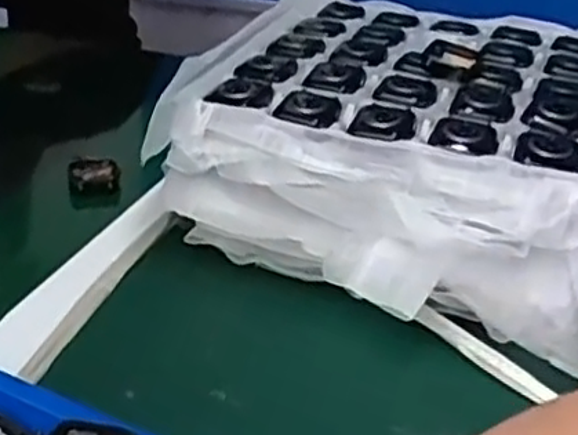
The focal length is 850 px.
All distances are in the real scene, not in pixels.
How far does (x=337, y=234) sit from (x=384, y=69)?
13.3 cm

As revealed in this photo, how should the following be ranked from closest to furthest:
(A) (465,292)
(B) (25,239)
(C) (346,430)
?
(C) (346,430), (A) (465,292), (B) (25,239)

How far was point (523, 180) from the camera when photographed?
47.4 cm

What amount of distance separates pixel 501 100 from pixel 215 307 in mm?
222

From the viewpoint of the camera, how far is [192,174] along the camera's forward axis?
1.767 feet

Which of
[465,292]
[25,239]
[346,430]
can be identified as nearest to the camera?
[346,430]

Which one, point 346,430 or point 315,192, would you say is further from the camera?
point 315,192

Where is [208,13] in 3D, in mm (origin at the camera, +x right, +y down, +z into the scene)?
(-127, -324, 1335)

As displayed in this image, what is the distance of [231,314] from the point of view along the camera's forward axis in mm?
509

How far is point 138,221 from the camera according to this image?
553 millimetres

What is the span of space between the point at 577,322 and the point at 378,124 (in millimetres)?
156

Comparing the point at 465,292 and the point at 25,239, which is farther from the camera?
the point at 25,239

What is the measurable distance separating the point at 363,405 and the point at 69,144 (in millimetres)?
898

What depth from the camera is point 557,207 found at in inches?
18.11

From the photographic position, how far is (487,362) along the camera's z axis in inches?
18.92

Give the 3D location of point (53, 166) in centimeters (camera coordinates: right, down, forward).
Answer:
(-34.7, -7.5, 123.4)

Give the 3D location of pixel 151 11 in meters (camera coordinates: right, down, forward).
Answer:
(-0.226, -0.337, 1.373)

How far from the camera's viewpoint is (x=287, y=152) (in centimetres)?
51.3

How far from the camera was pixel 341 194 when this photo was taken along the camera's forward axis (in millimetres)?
510

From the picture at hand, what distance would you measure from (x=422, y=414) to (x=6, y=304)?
946 mm

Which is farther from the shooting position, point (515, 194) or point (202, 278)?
point (202, 278)

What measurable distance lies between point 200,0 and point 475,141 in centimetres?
90.7

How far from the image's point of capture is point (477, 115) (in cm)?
52.6
